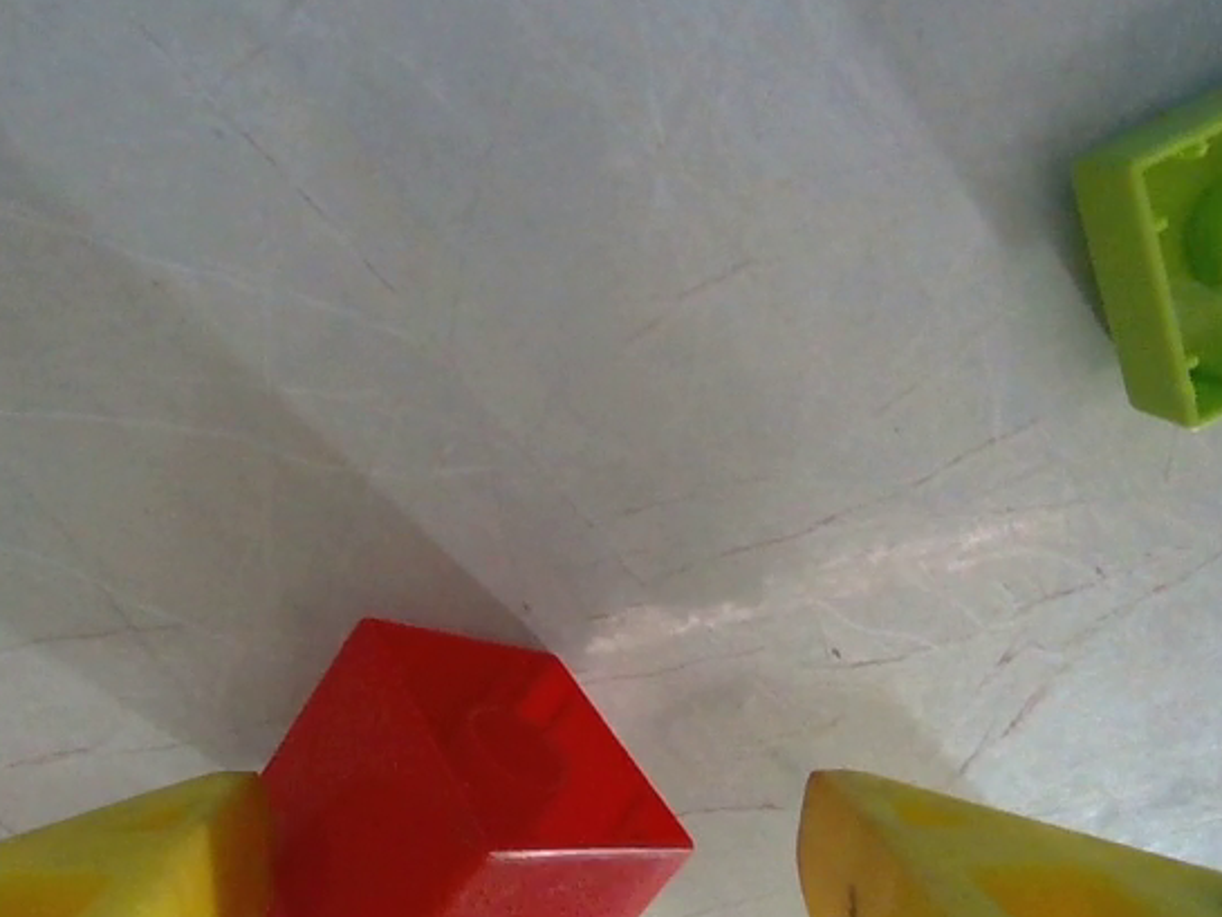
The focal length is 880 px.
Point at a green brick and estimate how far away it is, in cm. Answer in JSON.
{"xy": [1180, 261], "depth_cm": 9.3}
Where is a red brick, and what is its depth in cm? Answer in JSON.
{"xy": [463, 844], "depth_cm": 8.3}
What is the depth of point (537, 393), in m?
0.104
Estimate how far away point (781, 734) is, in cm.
12.4
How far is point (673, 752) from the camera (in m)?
0.123
